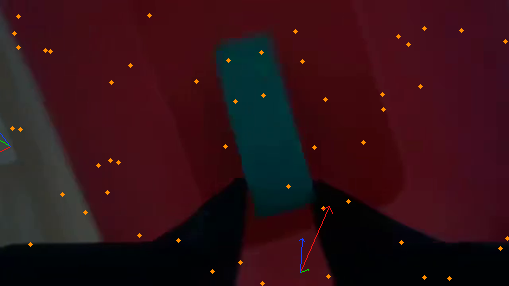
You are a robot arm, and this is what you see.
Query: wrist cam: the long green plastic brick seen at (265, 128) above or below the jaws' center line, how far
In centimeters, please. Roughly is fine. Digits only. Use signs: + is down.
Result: -3
